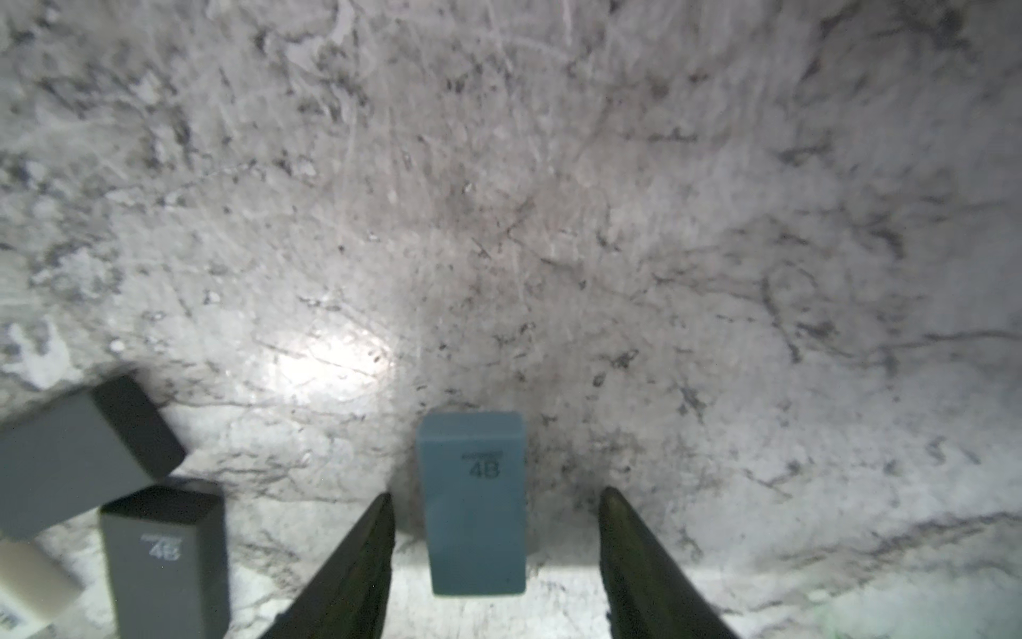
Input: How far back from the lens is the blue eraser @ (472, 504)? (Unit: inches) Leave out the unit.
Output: 3.3
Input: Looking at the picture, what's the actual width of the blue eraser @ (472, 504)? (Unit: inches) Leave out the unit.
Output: 1.0
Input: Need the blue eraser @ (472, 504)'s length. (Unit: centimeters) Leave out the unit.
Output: 4.5
